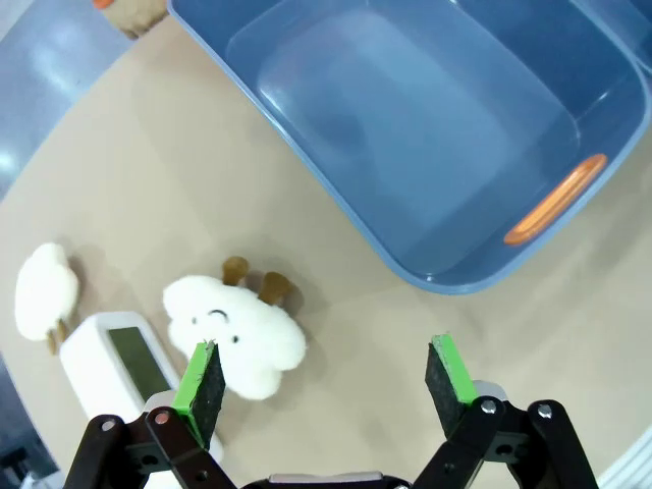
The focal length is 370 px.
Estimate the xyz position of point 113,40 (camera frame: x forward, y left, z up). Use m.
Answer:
(1.401, 1.046, 1.034)

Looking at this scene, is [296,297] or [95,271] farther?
[95,271]

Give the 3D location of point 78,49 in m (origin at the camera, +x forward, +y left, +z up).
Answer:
(1.443, 1.313, 1.067)

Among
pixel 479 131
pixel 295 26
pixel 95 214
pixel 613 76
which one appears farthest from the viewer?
pixel 95 214

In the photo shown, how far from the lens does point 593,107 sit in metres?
0.20

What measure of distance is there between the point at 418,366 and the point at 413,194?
0.12m

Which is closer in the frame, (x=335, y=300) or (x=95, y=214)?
(x=335, y=300)

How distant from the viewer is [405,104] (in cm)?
25.1

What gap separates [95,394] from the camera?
20.3 centimetres

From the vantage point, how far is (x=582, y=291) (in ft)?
0.74

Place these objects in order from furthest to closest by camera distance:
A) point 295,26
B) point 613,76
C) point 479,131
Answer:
1. point 295,26
2. point 479,131
3. point 613,76

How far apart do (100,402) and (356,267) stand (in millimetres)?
202

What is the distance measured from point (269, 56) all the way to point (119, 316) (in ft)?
0.77

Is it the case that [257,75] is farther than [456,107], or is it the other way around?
[257,75]

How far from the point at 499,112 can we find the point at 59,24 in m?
2.51

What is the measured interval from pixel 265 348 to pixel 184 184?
0.15 meters

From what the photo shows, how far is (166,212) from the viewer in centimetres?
28.1

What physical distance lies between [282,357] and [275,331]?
0.058ft

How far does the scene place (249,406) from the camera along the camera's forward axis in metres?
0.26

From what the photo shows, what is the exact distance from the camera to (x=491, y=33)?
23.9cm

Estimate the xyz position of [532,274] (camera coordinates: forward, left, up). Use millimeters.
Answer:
(235, -147, -17)

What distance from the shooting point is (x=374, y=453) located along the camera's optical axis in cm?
24.1

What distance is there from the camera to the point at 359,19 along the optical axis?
26.2 cm
